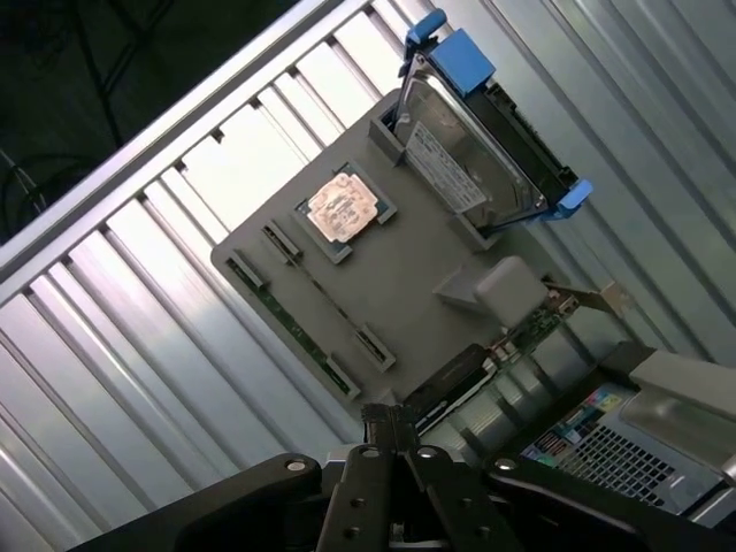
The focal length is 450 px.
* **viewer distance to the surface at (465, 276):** 33.4 cm
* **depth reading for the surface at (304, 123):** 36.7 cm
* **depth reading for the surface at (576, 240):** 37.7 cm
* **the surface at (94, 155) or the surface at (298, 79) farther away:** the surface at (94, 155)
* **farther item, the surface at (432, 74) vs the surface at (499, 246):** the surface at (499, 246)
